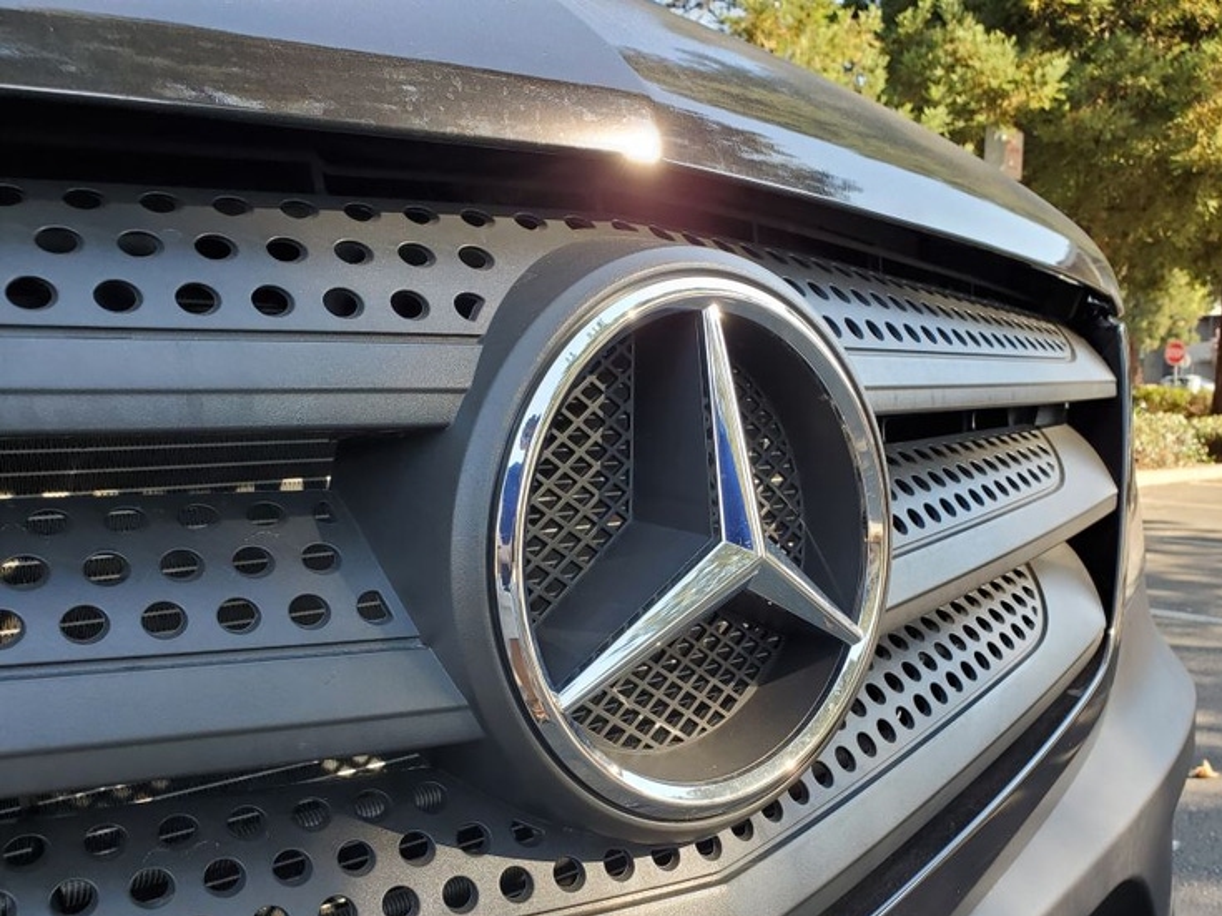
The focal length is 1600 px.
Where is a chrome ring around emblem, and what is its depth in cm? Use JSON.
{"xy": [689, 547], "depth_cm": 59.2}
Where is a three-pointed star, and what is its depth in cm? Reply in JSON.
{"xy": [725, 556], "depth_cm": 59.0}
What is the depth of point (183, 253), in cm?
57.3
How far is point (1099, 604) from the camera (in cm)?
70.5
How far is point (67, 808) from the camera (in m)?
0.574
